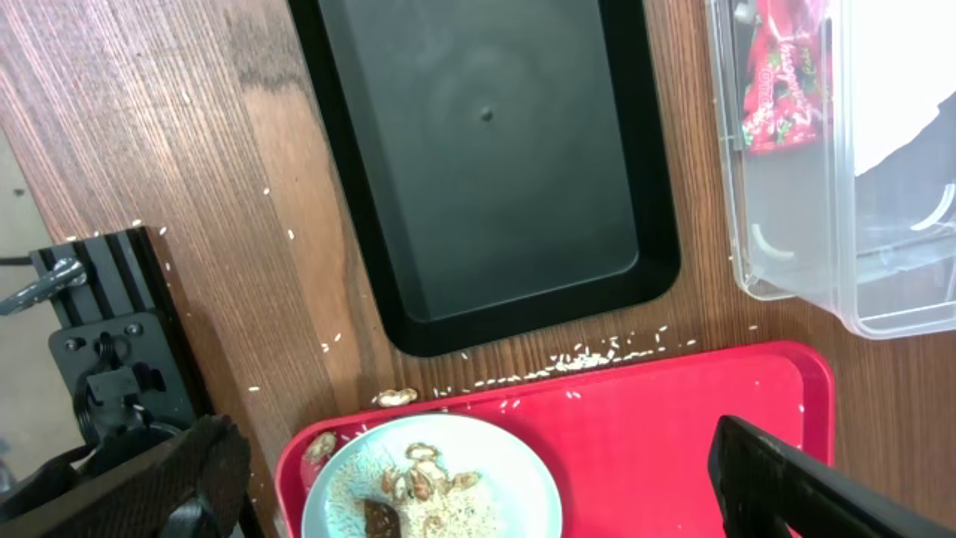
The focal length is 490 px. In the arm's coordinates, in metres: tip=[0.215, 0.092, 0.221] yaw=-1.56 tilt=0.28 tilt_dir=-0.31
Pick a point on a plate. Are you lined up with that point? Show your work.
Plate: pixel (475, 446)
Going straight down, the gripper lands at: (446, 253)
Offset right in the image ≈ 0.021 m
Offset up in the image ≈ -0.138 m
Image right, in the arm's axes = (cos(yaw), sin(yaw)) = (cos(-1.56), sin(-1.56)) = (0.011, -1.000)
Image up, in the arm's axes = (-sin(yaw), cos(yaw)) = (1.000, 0.011)
Move = offset right * image right + offset up * image up = 0.021 * (0.011, -1.000) + (-0.138) * (1.000, 0.011) = (-0.138, -0.023) m
New position = tip + move = (0.215, 0.092) + (-0.138, -0.023) = (0.077, 0.069) m
Length of the move = sqrt((-0.138)^2 + (-0.023)^2) = 0.140 m
Lined up (within 0.02 m)? 0.140 >= 0.02, so no
